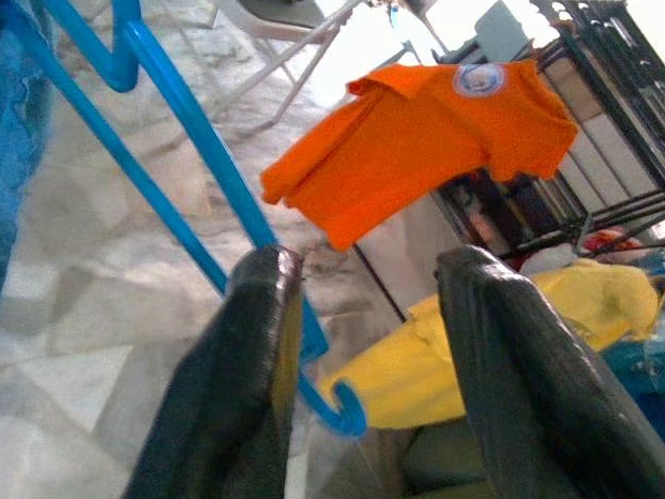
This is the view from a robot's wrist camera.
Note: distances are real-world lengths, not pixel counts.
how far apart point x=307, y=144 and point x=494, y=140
13 inches
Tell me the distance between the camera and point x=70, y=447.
28 inches
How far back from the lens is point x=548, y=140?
30 inches
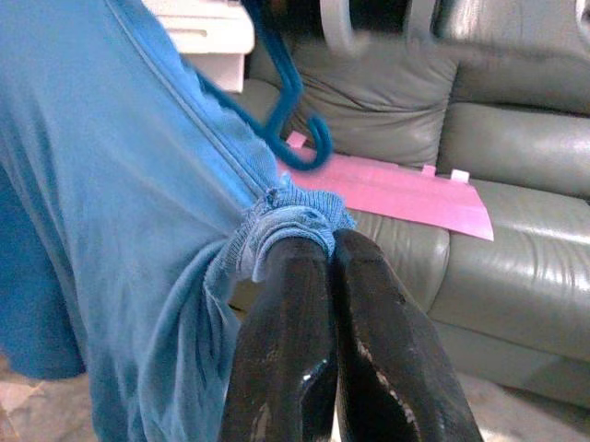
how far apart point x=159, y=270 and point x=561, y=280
33 inches
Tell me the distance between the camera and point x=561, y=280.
29 inches
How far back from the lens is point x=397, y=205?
34 inches
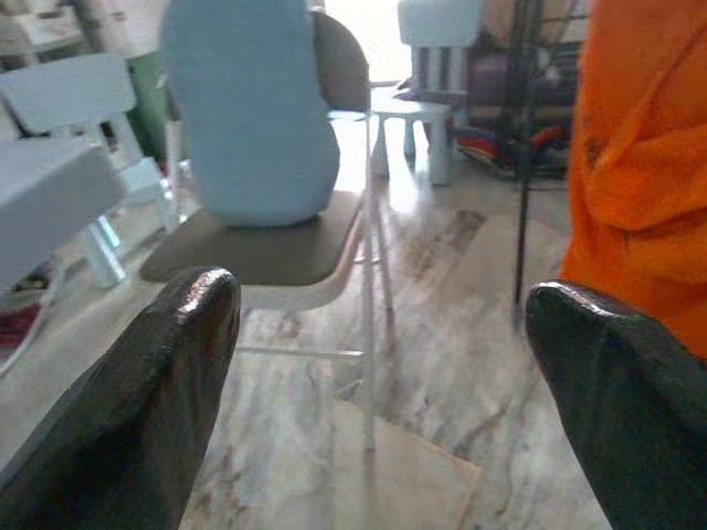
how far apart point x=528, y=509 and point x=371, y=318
16 inches
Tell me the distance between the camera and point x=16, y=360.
47 inches
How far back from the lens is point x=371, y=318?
32 inches
